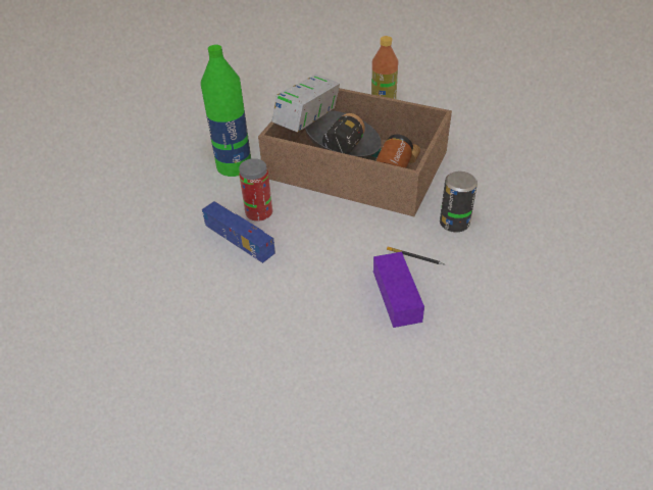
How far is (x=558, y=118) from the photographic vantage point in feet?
5.35

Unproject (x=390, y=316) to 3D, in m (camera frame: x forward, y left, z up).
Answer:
(1.163, -0.120, -0.136)

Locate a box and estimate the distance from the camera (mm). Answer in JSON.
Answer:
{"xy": [239, 231], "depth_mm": 1282}

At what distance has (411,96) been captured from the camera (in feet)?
5.67

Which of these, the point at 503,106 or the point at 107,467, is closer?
the point at 107,467

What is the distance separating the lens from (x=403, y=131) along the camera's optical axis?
153.8 centimetres

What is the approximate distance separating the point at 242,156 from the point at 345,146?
0.820 feet

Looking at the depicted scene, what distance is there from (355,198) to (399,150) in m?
0.15

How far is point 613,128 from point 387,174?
2.250 feet

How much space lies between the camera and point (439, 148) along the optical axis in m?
1.43

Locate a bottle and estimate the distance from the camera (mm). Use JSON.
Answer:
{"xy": [385, 70], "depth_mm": 1575}

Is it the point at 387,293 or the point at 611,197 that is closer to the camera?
the point at 387,293

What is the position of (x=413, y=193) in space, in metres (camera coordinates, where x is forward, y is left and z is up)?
(1.327, -0.188, 0.111)

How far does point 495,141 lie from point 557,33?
65.9 cm

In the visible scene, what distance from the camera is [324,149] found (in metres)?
1.36

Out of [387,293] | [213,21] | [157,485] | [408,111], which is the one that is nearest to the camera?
[157,485]

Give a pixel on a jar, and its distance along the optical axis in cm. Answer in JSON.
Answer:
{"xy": [344, 134], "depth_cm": 139.7}

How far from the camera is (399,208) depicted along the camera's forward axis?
4.506ft

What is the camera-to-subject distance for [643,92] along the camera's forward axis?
1.71 m

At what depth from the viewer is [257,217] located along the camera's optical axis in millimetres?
1362
